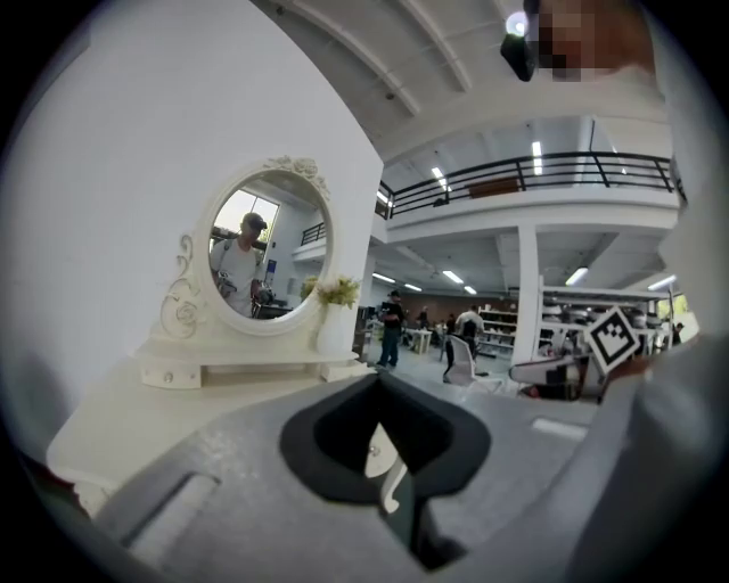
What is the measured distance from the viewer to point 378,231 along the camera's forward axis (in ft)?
11.85

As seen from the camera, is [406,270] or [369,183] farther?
[406,270]

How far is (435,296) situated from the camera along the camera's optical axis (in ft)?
19.52

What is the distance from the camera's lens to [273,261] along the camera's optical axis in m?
0.67

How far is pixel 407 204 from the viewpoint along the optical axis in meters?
3.49

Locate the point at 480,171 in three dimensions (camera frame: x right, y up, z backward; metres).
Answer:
(2.120, 2.280, -2.617)

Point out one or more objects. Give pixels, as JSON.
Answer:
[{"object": "tabletop", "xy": [171, 399]}]

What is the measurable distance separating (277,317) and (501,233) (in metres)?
3.23

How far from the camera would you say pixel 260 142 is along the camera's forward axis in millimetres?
511

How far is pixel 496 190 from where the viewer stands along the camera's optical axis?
2.42m

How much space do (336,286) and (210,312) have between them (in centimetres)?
49.7

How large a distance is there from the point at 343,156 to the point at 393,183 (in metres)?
4.18

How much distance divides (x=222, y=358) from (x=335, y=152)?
42.45 inches

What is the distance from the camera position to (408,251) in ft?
14.24

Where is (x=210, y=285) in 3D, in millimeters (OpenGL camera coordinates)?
(-550, 12, -465)

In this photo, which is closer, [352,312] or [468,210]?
[352,312]

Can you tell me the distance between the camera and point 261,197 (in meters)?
0.60

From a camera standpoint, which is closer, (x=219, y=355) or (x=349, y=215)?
(x=219, y=355)
